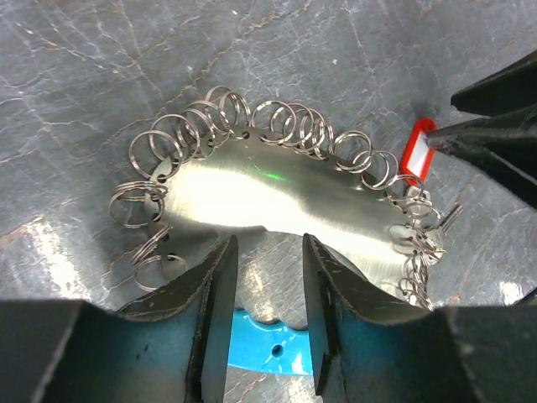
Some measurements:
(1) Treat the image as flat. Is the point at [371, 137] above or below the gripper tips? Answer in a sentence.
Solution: In the image, the point at [371, 137] is above the gripper tips.
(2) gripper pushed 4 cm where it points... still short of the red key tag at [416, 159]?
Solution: Yes.
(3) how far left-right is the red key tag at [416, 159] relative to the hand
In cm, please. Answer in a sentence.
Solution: The side-to-side move that centers the gripper on the red key tag at [416, 159] is 9.6 cm right.
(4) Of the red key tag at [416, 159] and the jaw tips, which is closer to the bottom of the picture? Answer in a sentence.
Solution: The jaw tips are closer to the bottom edge than the red key tag at [416, 159].
